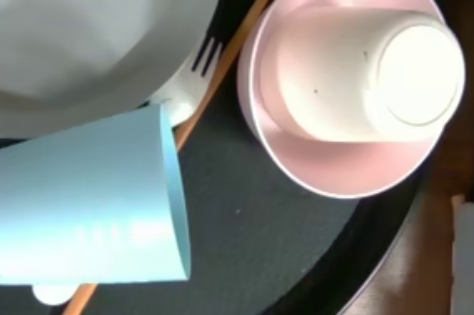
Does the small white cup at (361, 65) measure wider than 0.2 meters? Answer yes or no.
No
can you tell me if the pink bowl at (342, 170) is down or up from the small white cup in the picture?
Down
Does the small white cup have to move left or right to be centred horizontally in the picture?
Left
